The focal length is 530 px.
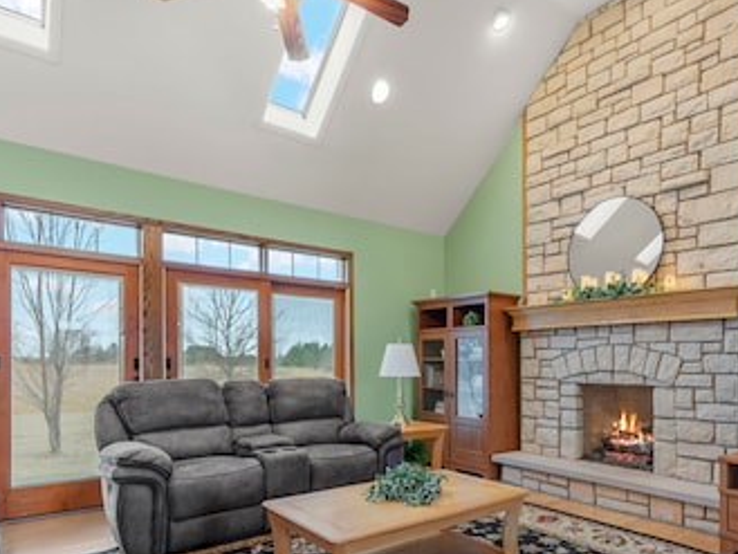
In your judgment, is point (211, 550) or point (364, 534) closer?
point (364, 534)

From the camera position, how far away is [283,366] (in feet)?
17.0

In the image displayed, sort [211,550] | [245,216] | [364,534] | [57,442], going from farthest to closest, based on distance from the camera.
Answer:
[245,216] > [57,442] > [211,550] > [364,534]

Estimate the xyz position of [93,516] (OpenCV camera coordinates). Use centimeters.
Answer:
(-193, 174, 389)

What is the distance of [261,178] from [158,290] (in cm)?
129

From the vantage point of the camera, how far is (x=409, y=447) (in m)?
5.24

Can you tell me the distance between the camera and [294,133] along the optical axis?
479 cm

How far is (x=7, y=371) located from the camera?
13.2 feet

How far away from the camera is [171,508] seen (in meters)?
2.98

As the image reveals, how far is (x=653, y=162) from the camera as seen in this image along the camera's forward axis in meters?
3.97

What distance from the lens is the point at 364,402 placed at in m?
5.43

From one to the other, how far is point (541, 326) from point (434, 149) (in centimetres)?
202

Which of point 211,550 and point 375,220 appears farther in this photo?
point 375,220

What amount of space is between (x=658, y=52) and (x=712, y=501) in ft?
10.8

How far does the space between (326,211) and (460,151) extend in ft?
4.77

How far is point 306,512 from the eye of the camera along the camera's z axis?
234cm

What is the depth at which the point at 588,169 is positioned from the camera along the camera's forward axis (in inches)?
178

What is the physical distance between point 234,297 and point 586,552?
3.57m

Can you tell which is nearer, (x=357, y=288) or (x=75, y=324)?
(x=75, y=324)

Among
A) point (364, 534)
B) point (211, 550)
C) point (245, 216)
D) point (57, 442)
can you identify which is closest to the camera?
point (364, 534)

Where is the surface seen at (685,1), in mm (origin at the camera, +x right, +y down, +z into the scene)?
(2355, -1989, 3950)

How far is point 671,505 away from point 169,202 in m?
4.42

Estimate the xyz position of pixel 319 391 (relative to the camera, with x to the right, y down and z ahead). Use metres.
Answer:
(-0.37, 0.97, 4.39)
